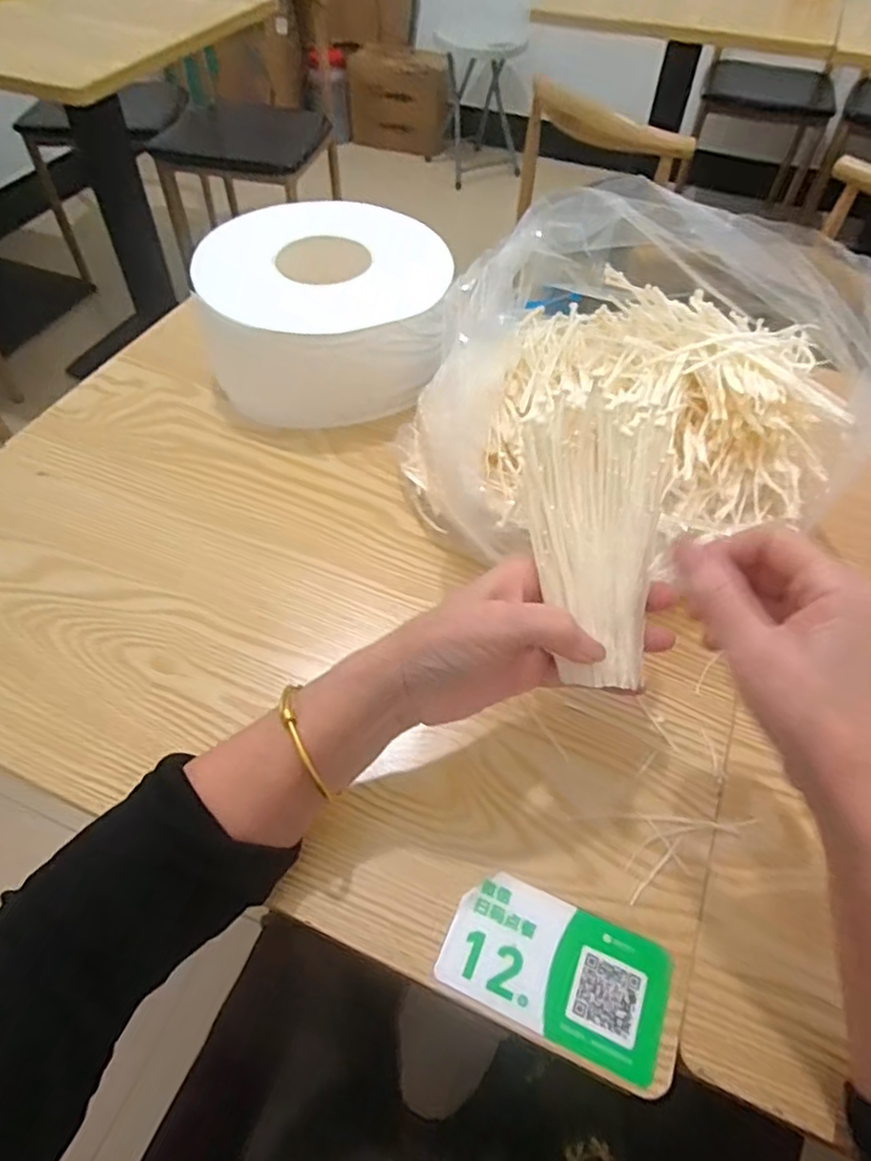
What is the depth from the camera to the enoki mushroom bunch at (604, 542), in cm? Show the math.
Opposite edges: (601, 396), (565, 685)
Actual size across the line of sight ≈ 14.7 cm
Size in the image = √((601 - 565)² + (685 - 396)²) = 291 px
Focal length ≈ 650 px
Distance from the camera = focal length × actual size / size in the image = 650 × 14.7 / 291 = 32.8 cm
